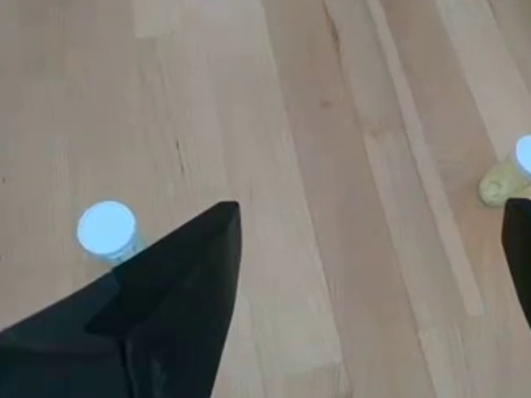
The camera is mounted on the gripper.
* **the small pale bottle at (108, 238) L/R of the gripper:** Left.
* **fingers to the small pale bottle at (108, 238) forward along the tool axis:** 12.2 centimetres.
